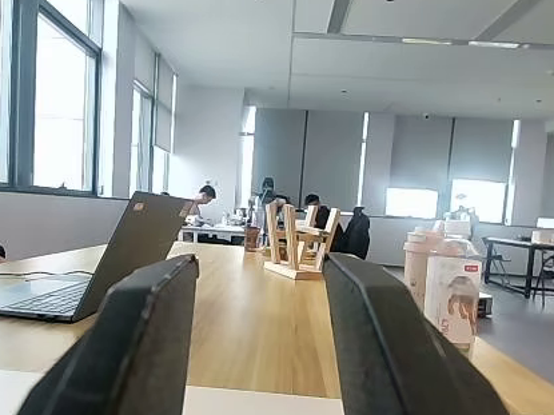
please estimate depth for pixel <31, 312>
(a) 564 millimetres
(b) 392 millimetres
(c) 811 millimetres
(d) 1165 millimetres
(a) 564 millimetres
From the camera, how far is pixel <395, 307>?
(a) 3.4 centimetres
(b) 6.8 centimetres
(b) 6.8 centimetres
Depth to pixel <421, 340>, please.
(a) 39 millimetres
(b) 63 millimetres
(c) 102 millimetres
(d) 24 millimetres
(b) 63 millimetres
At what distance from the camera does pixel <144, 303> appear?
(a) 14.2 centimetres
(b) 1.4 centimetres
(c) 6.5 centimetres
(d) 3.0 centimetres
(c) 6.5 centimetres
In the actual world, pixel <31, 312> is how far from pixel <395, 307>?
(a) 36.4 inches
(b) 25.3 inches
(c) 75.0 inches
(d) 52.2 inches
(b) 25.3 inches
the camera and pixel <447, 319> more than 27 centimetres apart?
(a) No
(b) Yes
(b) Yes
